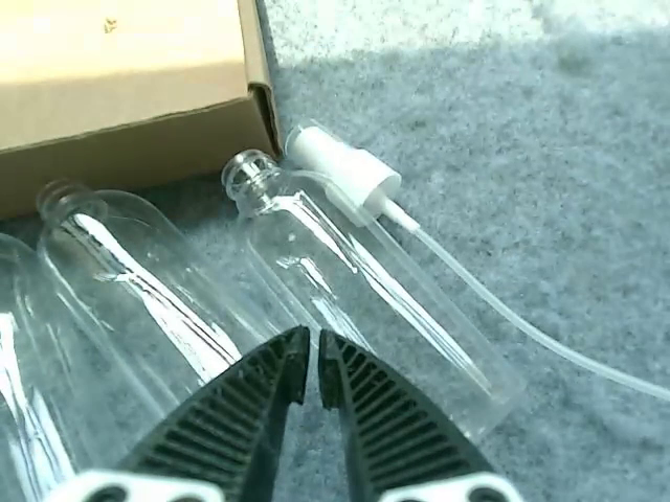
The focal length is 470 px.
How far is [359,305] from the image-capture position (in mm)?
162

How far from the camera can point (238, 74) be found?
0.200 m

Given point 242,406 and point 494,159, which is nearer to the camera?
point 242,406

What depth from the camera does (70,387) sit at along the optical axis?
0.158m

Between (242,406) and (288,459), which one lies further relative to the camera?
(288,459)

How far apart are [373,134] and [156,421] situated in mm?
129

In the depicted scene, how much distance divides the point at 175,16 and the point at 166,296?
134 millimetres

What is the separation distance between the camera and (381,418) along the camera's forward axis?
3.71 inches

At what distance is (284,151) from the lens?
184 mm

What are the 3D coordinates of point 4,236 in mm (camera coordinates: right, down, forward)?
(-131, -6, 181)

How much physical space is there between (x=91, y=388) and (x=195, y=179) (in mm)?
83

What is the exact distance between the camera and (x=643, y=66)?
0.191 meters

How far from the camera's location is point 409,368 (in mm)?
154

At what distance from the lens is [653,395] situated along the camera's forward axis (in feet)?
0.480

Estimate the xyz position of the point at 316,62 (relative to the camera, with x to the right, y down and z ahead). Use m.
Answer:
(-0.013, -0.081, 0.202)

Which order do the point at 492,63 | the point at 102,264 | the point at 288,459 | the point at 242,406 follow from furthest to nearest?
the point at 492,63
the point at 102,264
the point at 288,459
the point at 242,406

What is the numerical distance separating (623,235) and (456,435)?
4.52 inches

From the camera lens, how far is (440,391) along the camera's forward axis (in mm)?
151

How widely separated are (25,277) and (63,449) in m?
0.064

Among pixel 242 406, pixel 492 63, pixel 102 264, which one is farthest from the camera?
pixel 492 63

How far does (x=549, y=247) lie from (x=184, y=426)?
13.2cm

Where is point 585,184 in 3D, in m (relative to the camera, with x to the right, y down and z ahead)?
(0.087, -0.025, 0.173)

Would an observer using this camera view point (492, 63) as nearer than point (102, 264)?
No
